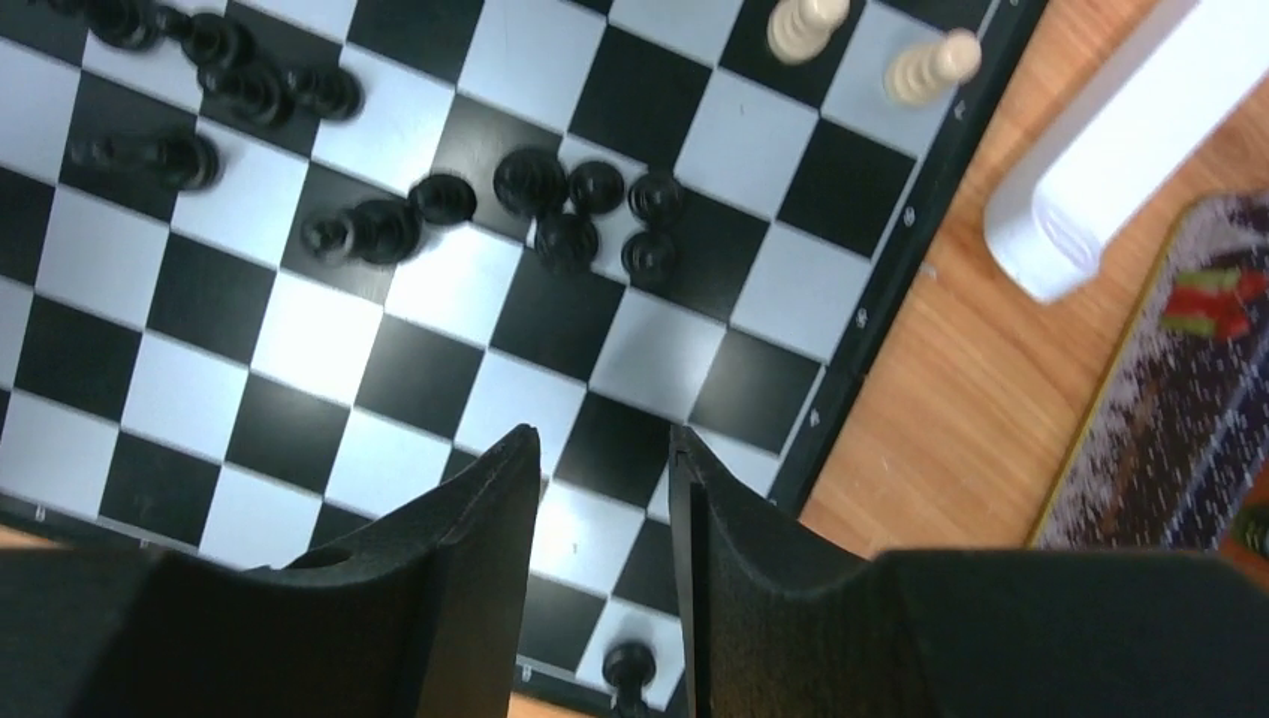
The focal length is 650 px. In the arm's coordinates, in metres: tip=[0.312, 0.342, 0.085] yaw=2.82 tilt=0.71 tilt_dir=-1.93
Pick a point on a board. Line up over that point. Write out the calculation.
Board: at (253, 389)
Where the gripper would land: (604, 397)
Error right in the picture: about -0.104 m
Error up in the picture: about 0.003 m
Picture right, in the arm's axes = (cos(yaw), sin(yaw)) = (cos(2.82), sin(2.82)) = (-0.949, 0.316)
Picture up, in the arm's axes = (-sin(yaw), cos(yaw)) = (-0.316, -0.949)
Move = error right * picture right + error up * picture up = -0.104 * (-0.949, 0.316) + 0.003 * (-0.316, -0.949) = (0.098, -0.036) m
Target = tip + move = (0.312, 0.342) + (0.098, -0.036) = (0.410, 0.306) m
Distance to move = sqrt(0.098^2 + (-0.036)^2) = 0.104 m
Lined up before moving (within 0.02 m)? 0.104 >= 0.02, so no
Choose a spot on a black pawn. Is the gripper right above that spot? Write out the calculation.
Black pawn: at (530, 183)
Where the gripper would land: (604, 397)
Error right in the picture: about -0.019 m
Error up in the picture: about 0.061 m
Picture right, in the arm's axes = (cos(yaw), sin(yaw)) = (cos(2.82), sin(2.82)) = (-0.949, 0.316)
Picture up, in the arm's axes = (-sin(yaw), cos(yaw)) = (-0.316, -0.949)
Move = error right * picture right + error up * picture up = -0.019 * (-0.949, 0.316) + 0.061 * (-0.316, -0.949) = (-0.001, -0.064) m
Target = tip + move = (0.312, 0.342) + (-0.001, -0.064) = (0.311, 0.278) m
Distance to move = sqrt((-0.001)^2 + (-0.064)^2) = 0.064 m
Lined up (within 0.02 m)? 0.064 >= 0.02, so no
